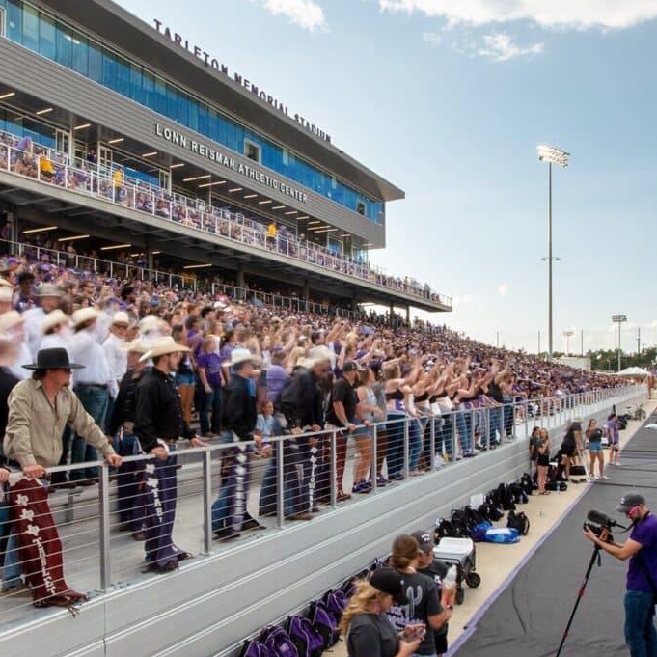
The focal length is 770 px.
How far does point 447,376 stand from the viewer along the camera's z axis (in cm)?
1549

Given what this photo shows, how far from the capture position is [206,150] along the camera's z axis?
40376mm

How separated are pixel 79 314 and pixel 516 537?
9068 millimetres

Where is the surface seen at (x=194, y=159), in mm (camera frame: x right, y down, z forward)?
(-6960, -8771, 39131)

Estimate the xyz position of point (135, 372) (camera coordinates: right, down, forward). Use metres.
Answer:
(-1.84, 0.42, 7.32)

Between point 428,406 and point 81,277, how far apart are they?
9992 mm

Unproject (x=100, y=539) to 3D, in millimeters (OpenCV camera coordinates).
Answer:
(-1610, 1487, 5485)

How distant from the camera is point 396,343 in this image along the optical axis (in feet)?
94.0

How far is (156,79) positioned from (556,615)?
1332 inches

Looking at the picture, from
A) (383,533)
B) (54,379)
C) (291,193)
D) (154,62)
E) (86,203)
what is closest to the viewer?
(54,379)

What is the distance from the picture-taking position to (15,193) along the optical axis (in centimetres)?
2438

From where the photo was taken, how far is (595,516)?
7.55 m

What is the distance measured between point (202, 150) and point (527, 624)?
34729mm

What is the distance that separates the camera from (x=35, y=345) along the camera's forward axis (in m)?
7.37

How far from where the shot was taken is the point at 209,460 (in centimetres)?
662

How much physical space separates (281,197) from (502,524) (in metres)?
36.4

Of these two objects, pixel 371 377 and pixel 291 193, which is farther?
pixel 291 193

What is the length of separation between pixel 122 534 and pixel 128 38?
106 feet

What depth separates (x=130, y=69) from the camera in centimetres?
3523

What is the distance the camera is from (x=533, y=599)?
1000cm

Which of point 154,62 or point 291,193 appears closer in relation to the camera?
point 154,62

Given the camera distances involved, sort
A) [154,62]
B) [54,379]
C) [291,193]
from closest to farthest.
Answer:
[54,379] < [154,62] < [291,193]
